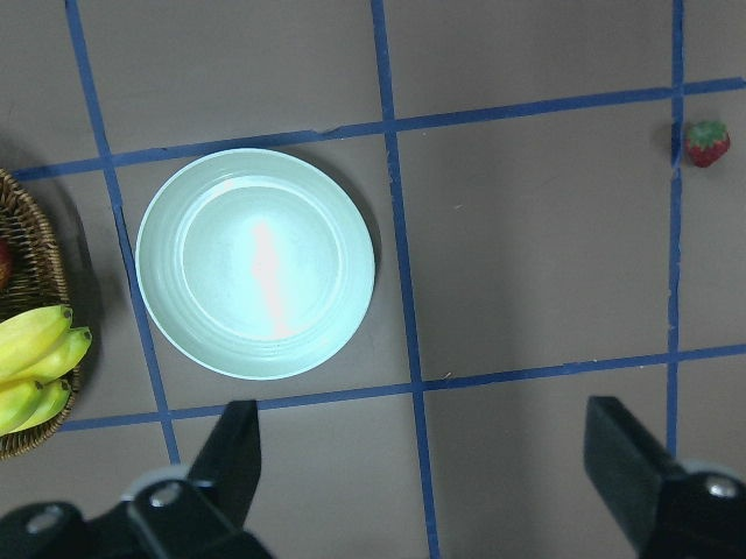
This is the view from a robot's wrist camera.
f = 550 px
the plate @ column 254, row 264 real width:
0.20 m
